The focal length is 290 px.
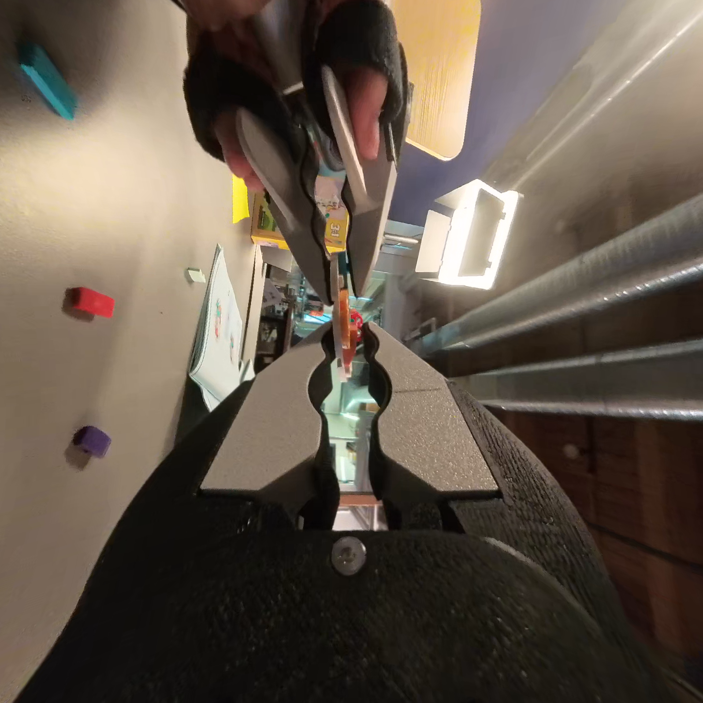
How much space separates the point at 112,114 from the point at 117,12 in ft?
0.122

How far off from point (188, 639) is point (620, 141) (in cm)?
364.7

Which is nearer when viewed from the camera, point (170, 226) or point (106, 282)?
point (106, 282)

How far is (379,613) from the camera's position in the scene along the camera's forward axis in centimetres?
4.4

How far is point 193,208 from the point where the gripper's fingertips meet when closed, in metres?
0.155

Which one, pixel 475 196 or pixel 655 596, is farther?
pixel 655 596

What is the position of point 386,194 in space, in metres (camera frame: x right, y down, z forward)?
(0.016, -0.071, 0.133)

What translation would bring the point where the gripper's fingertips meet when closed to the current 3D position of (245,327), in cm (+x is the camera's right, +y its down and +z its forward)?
(-17.4, -2.7, 33.3)

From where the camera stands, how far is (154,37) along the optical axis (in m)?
0.141

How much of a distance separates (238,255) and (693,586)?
302.1 cm

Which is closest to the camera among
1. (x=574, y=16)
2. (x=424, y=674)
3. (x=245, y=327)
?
(x=424, y=674)

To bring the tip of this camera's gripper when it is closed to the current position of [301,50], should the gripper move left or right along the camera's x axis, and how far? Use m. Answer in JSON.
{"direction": "left", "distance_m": 0.021}

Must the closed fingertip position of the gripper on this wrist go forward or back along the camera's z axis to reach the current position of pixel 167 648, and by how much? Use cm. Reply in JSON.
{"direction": "back", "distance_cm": 11.3}

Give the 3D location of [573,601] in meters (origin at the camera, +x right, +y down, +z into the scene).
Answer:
(0.035, 0.039, 0.047)

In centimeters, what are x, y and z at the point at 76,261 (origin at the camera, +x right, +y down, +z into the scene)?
(-10.0, -3.3, 10.8)

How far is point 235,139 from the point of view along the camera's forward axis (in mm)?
116

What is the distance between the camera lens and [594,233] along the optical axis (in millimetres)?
2651

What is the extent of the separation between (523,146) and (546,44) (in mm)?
415

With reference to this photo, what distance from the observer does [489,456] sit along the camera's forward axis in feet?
0.234

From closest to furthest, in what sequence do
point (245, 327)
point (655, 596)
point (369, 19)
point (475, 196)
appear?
point (369, 19) < point (245, 327) < point (475, 196) < point (655, 596)

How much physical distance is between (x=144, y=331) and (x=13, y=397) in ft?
0.256

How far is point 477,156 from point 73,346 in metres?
2.266

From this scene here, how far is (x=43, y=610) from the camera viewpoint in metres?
0.109

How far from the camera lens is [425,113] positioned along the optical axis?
1.817 ft

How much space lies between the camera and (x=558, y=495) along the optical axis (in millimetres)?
63

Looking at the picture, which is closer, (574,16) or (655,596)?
(574,16)

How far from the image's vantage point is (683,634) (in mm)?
1766
